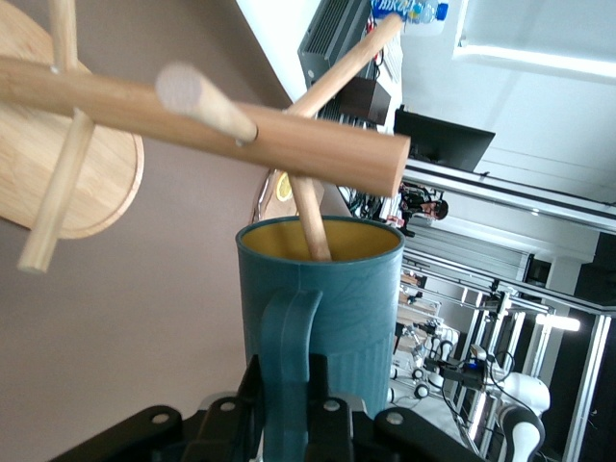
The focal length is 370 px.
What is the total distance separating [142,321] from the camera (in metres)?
0.474

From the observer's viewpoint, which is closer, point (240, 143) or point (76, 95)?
point (240, 143)

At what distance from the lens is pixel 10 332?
1.028 ft

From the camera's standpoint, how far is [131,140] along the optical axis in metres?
0.370

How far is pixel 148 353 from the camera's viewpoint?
19.91 inches

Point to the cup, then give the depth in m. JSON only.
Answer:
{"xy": [322, 308], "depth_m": 0.140}

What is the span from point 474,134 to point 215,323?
0.974 metres

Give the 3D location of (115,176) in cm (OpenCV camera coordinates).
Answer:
(-19.2, -5.8, 36.6)

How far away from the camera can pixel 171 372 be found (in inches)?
22.52

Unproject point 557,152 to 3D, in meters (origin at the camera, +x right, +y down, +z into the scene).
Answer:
(2.433, -0.818, 3.646)

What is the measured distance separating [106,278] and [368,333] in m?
0.345

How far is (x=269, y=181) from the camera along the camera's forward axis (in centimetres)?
68.8

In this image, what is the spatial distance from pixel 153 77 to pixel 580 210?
72.9cm

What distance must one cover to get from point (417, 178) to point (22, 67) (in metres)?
0.683

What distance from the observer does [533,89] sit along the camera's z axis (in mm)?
2925

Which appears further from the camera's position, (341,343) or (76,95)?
(76,95)

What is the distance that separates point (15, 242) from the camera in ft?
0.975

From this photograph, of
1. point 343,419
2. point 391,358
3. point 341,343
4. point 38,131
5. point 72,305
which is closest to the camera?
point 343,419
